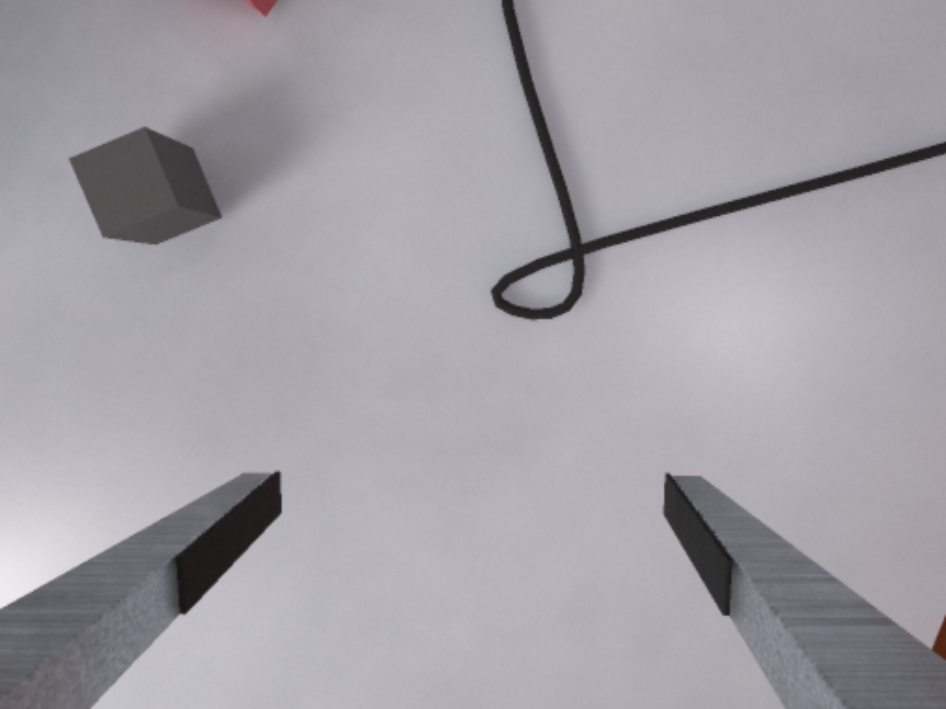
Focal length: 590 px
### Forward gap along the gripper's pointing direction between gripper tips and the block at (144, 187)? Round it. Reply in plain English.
The axial distance from the jaws to the block at (144, 187) is 8 centimeters.

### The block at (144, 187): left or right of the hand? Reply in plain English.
Horizontally, the block at (144, 187) is offset from the gripper to the left.

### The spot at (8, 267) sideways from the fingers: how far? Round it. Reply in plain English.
In the left-right direction, the spot at (8, 267) is displaced from the claw by 19 centimeters left.

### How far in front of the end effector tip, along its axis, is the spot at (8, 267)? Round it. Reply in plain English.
Measured along the approach axis, the fingertips are short of the spot at (8, 267) by 11 centimeters.

